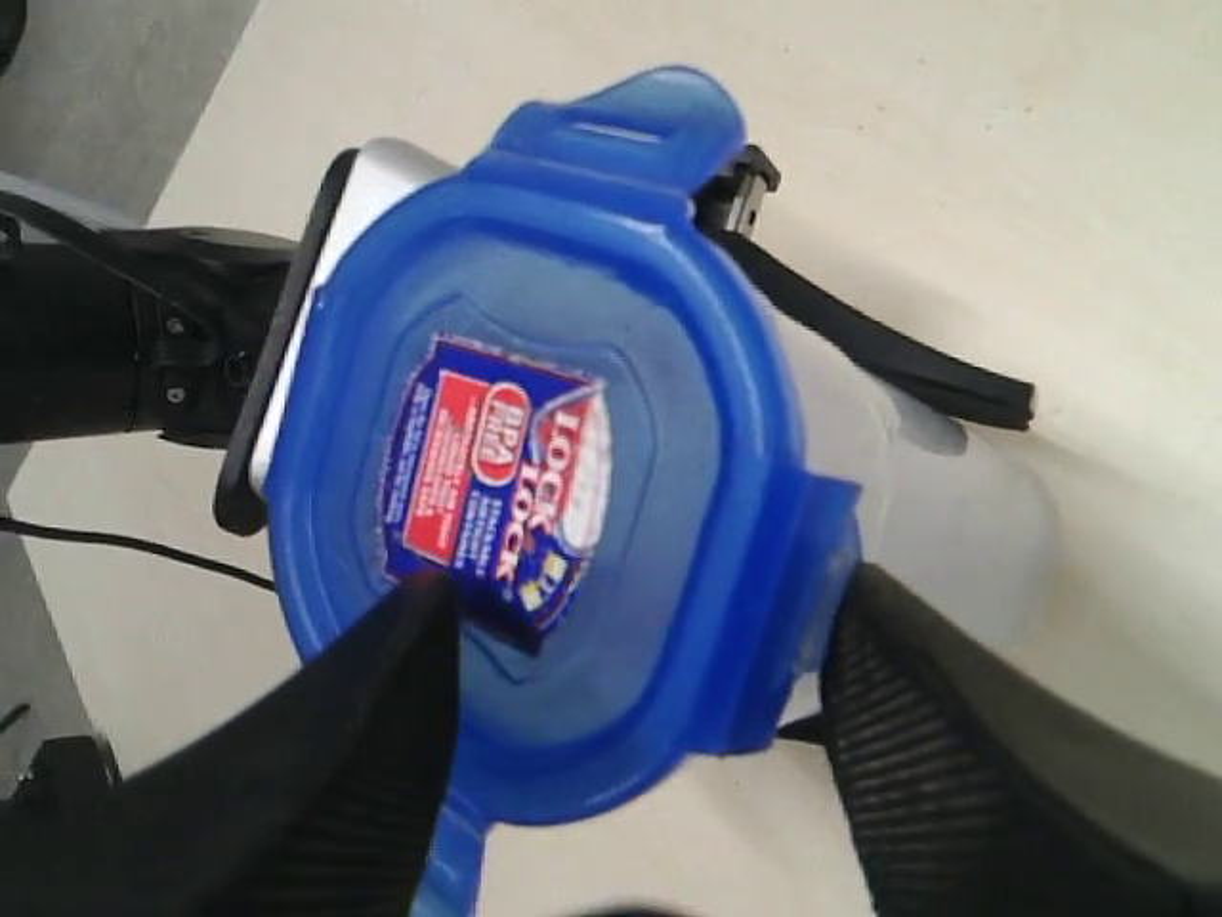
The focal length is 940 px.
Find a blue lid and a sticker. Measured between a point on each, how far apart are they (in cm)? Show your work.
Blue lid: pixel (545, 405), depth ≈ 10.9 cm
Sticker: pixel (499, 459), depth ≈ 11.2 cm
Gap across the image ≈ 0.9 cm
Depth gap = 11.2 - 10.9 = 0.3 cm
Straight-line distance = √(gap across the image² + depth gap²) = √(0.9² + 0.3²) = 0.9 cm
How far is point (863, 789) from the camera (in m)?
0.103
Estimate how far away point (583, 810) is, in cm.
9.8
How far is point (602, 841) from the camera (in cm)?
29.2
